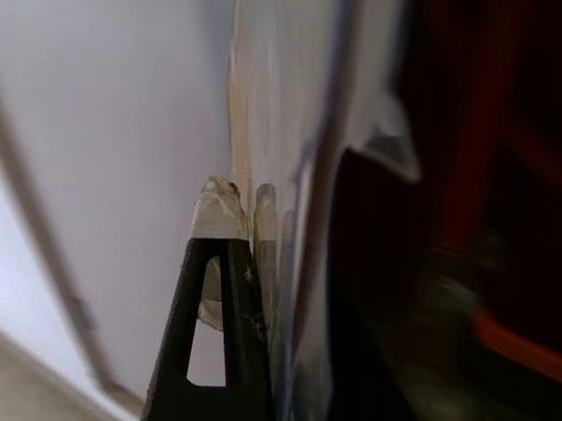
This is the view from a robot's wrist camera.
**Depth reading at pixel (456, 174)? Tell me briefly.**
Pixel (456, 174) lies at roughly 33.0 cm from the camera.

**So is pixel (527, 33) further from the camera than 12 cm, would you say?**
Yes.

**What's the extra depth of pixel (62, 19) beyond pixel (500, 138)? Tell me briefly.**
Depth-wise, pixel (62, 19) exceeds pixel (500, 138) by 33.7 cm.

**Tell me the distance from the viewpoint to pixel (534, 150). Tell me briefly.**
Along the camera's viewing axis, pixel (534, 150) is 32.1 cm out.

